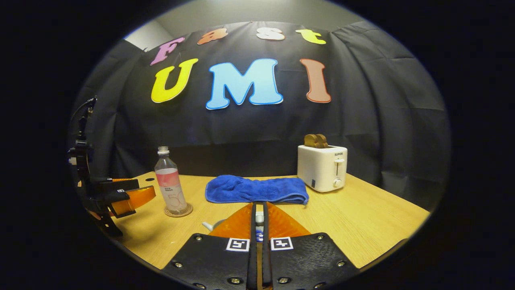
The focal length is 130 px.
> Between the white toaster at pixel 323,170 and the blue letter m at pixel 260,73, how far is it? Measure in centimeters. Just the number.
60.0
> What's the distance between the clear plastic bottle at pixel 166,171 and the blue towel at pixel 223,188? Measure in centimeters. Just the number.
22.5
